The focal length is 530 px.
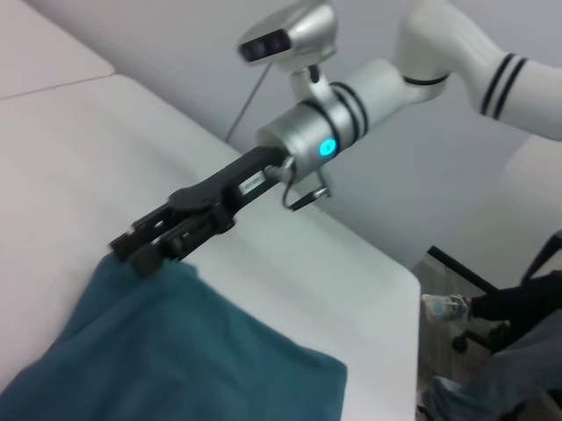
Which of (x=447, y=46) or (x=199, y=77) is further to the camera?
(x=199, y=77)

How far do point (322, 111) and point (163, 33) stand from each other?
478mm

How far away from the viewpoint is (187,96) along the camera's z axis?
917 millimetres

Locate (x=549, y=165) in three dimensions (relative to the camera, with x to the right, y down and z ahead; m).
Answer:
(1.289, -0.232, 2.545)

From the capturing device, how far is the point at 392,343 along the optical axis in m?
0.66

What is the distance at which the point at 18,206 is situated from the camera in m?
0.51

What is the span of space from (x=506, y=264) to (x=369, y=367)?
2492 mm

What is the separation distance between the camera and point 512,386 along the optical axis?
1.38 m

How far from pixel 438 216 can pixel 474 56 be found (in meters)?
0.36

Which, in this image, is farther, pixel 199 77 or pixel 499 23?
pixel 199 77

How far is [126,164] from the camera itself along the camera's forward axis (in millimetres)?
668

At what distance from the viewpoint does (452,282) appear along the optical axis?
2905 millimetres

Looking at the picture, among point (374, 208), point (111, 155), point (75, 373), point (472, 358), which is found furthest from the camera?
point (472, 358)

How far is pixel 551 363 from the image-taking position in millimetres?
1306

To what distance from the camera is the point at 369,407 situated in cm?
54.2

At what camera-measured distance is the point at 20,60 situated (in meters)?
0.74

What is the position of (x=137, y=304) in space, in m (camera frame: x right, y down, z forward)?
(-0.115, 0.076, 0.450)

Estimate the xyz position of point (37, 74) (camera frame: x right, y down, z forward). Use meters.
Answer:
(-0.324, -0.192, 0.736)

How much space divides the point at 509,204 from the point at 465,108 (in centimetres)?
209.9

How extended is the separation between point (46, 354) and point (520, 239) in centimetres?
274.2

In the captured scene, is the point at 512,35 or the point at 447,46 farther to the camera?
the point at 512,35

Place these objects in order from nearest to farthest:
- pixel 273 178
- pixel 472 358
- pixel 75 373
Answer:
pixel 75 373, pixel 273 178, pixel 472 358

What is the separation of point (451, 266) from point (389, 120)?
2345 millimetres
